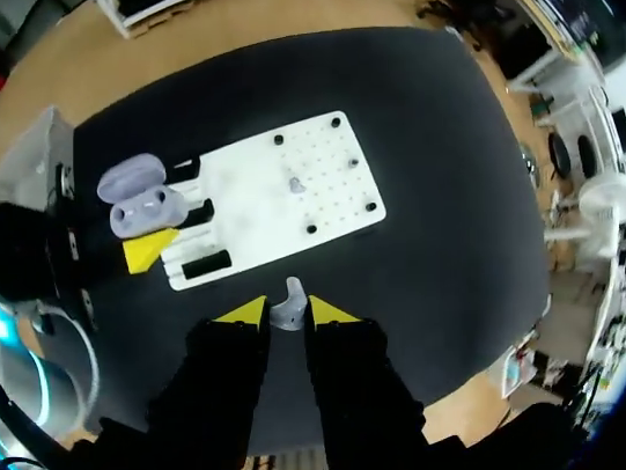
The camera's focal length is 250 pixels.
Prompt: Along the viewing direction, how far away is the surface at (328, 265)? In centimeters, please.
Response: Looks like 30.5cm.

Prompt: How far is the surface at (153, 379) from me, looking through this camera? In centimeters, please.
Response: 27.5cm from the camera.

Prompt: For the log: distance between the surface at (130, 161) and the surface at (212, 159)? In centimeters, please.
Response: Roughly 19.4cm in a straight line.

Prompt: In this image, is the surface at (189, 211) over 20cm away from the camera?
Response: Yes.

